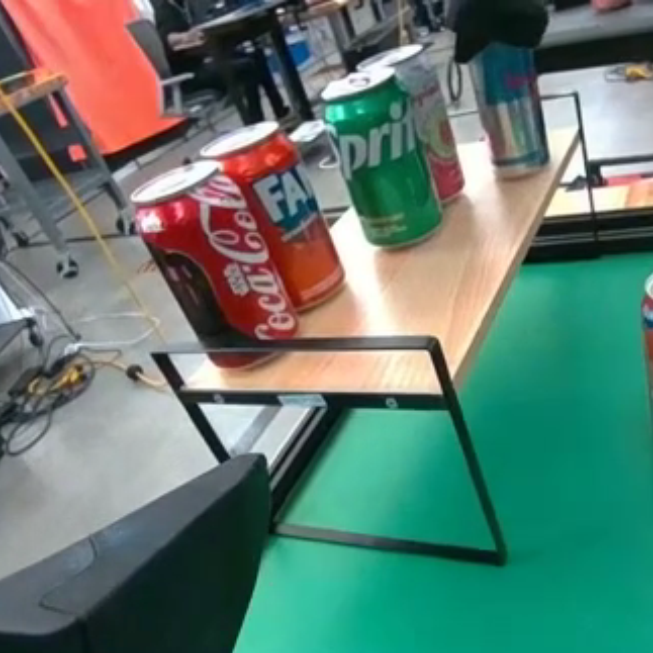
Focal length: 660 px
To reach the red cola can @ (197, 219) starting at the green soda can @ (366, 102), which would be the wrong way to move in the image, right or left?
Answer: Right
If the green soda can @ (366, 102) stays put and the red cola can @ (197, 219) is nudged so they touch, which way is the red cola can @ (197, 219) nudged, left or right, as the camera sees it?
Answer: Right
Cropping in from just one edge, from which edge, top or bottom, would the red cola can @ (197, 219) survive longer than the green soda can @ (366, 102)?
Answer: Top
